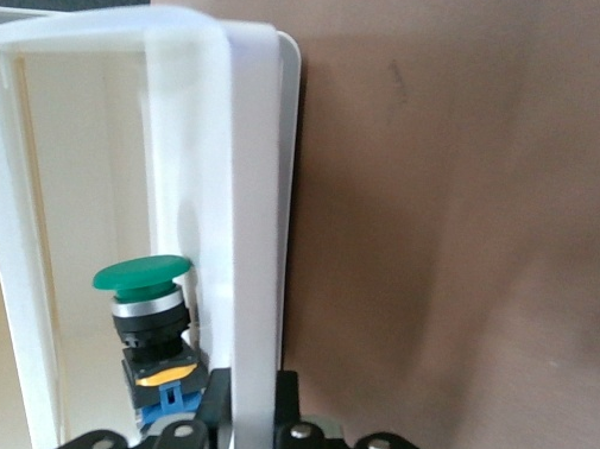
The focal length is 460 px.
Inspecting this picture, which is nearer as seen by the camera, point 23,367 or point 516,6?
point 516,6

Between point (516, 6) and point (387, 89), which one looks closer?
point (516, 6)

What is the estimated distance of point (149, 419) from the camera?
0.611ft

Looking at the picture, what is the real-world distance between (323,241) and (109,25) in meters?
0.154

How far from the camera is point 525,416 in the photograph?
0.148m

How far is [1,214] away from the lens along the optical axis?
7.96 inches

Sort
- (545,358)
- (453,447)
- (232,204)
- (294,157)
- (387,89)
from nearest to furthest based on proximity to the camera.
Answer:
(232,204) → (545,358) → (453,447) → (387,89) → (294,157)

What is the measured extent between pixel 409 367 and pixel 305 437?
95 millimetres

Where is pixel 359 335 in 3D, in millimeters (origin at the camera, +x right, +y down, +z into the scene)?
(30, 56, 232)

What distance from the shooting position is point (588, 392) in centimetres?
12.9

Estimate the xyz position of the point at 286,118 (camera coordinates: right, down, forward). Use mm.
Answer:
(-8, -61, 266)

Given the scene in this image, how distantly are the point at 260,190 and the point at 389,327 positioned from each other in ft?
0.383

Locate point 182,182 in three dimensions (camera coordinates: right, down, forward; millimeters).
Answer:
(-64, -23, 249)

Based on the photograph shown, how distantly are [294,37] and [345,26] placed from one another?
0.054 meters

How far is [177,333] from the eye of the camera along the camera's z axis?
20.5 centimetres

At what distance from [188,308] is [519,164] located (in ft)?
0.494

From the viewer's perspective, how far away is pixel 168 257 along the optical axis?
23.0 centimetres

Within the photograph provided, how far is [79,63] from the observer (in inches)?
12.50

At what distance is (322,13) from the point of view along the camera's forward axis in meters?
0.240

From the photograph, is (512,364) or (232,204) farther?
(512,364)

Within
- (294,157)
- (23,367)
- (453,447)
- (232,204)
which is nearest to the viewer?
(232,204)

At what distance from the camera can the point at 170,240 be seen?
0.935 feet

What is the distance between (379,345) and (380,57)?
129 mm
